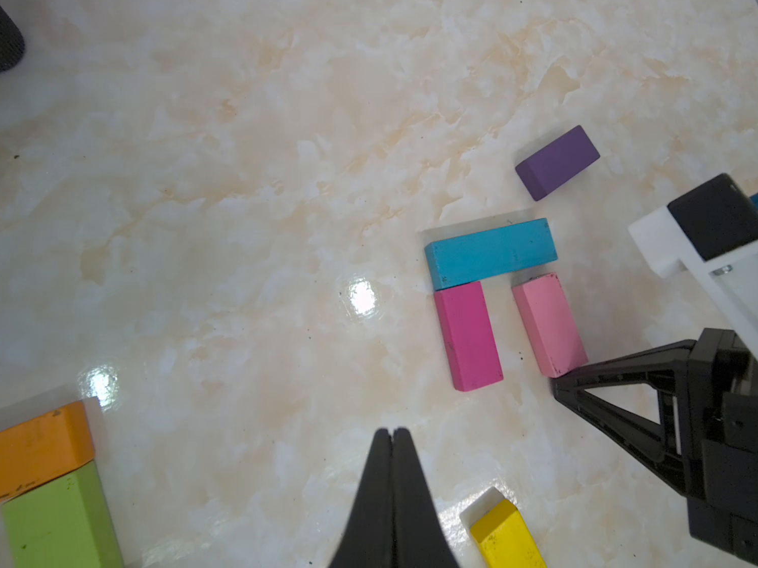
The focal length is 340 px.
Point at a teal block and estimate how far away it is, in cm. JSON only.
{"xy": [474, 257], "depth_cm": 22.4}
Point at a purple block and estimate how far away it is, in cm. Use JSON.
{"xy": [555, 164], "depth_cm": 25.2}
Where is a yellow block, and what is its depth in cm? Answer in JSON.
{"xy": [507, 548], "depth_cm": 19.5}
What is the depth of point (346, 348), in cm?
21.0
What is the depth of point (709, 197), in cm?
15.3
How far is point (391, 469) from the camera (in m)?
0.08
